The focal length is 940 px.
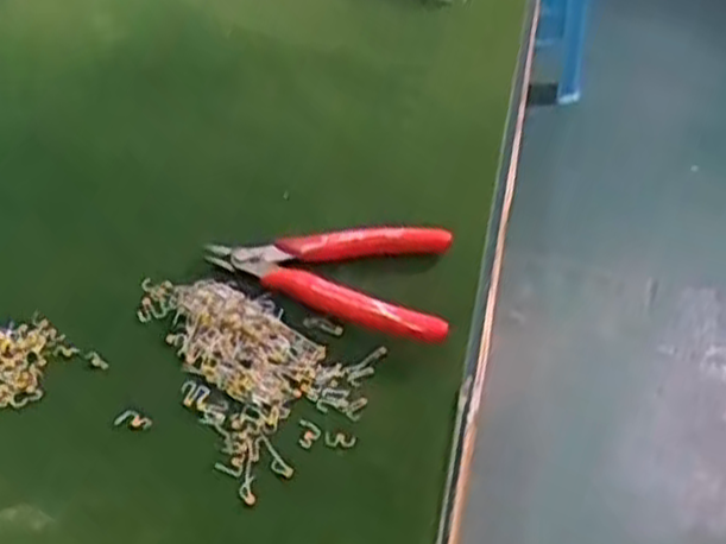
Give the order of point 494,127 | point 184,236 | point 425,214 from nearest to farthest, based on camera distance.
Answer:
point 184,236 < point 425,214 < point 494,127

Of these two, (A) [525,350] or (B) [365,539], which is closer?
(B) [365,539]

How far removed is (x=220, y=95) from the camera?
23.71 inches

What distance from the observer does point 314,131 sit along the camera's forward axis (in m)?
0.580

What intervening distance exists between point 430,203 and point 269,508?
0.240 meters

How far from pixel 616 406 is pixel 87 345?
1.083 meters

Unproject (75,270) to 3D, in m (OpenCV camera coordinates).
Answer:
(-0.141, -0.001, 0.457)

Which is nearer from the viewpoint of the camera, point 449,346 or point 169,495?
point 169,495

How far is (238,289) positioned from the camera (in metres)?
0.453

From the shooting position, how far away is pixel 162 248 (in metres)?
0.469

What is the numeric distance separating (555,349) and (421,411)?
0.997 meters

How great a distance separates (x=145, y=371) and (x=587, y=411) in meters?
1.047

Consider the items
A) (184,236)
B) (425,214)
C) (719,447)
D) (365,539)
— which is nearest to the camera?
(365,539)

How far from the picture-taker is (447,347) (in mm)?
441

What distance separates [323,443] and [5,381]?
138mm

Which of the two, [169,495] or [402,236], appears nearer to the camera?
[169,495]

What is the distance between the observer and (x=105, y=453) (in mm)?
377

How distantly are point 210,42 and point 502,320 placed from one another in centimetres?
89.6

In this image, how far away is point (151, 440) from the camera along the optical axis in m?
0.386

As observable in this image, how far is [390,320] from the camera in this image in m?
0.443

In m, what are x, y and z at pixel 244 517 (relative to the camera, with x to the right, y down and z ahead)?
(-0.047, 0.097, 0.369)

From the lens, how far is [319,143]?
22.43 inches

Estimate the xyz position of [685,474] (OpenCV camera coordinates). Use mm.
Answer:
(449, 283, 1327)
